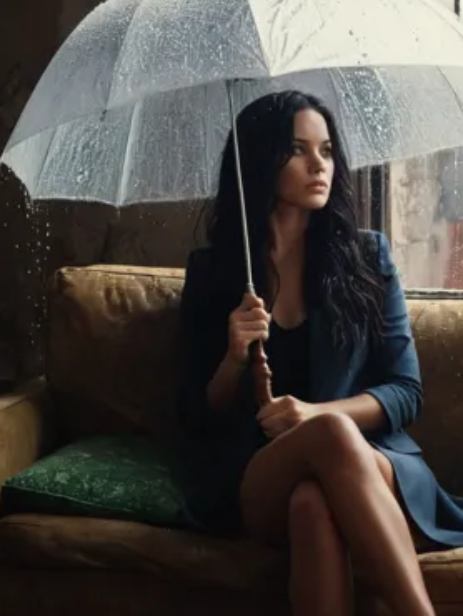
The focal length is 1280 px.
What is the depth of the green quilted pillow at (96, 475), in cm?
255.1
